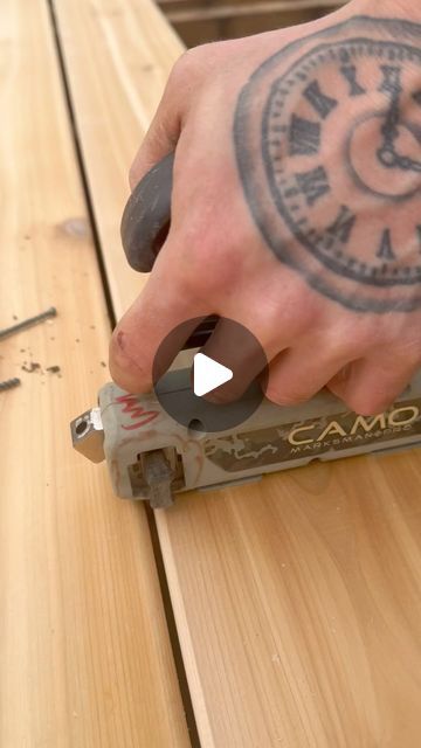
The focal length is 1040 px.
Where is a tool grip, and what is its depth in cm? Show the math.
Location: (156, 230)
Opposite edges: (142, 179), (186, 347)
Size in pixels = √((186 − 142)² + (347 − 179)²) = 174 px
Physical size ≈ 7.5 cm
Depth = focal length × physical size ÷ size in pixels = 1040 × 7.5 ÷ 174 = 44.8 cm
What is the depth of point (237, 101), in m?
0.438
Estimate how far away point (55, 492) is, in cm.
50.6
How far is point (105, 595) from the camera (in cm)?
46.6
